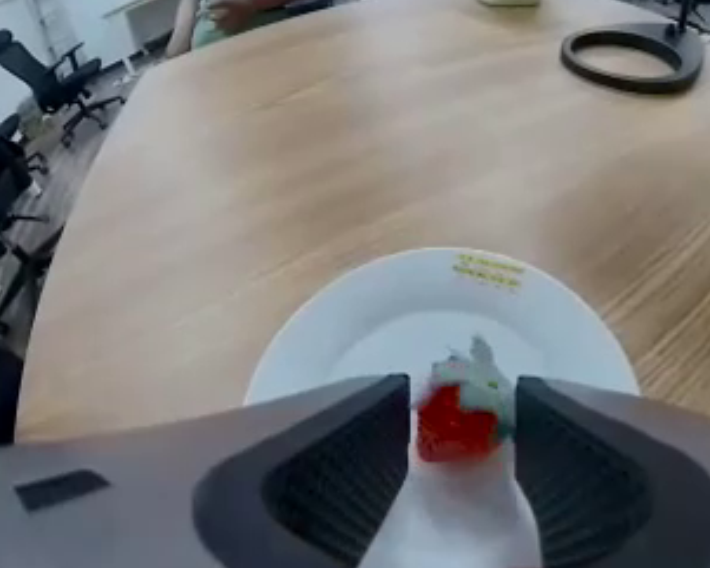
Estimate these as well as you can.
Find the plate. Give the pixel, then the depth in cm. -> 416,305, 16.1 cm
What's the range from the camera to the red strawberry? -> 11.0 cm
